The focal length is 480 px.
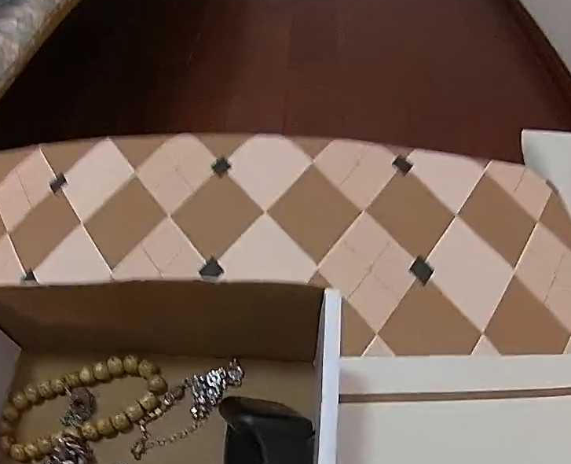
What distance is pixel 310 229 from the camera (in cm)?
29.3

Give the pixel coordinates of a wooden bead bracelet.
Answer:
(89,375)

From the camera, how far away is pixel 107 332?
223mm

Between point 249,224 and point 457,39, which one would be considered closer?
point 249,224

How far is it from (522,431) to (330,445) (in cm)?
13.2

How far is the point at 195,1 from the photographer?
4.864 ft

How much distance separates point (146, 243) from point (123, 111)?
93.6 centimetres

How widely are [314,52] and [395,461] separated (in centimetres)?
120.3

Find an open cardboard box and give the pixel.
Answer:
(325, 425)

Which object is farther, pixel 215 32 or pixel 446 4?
pixel 446 4

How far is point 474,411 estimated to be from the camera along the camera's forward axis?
8.75 inches

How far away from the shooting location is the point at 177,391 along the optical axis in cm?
22.9

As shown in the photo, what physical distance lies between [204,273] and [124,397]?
0.084 meters

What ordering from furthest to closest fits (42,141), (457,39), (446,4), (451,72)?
(446,4)
(457,39)
(451,72)
(42,141)

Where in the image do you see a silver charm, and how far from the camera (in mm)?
[204, 388], 229 mm

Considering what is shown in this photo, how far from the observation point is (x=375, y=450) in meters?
0.212

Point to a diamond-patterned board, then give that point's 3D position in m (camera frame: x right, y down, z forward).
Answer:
[260,217], at (-0.015, -0.009, 0.300)

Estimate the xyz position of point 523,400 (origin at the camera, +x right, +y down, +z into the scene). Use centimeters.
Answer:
(12.8, 8.3, 22.5)

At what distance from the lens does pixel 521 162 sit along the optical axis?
1.006 meters

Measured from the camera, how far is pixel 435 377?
23.5 cm

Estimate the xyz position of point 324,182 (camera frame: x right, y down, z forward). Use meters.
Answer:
(0.025, -0.033, 0.317)
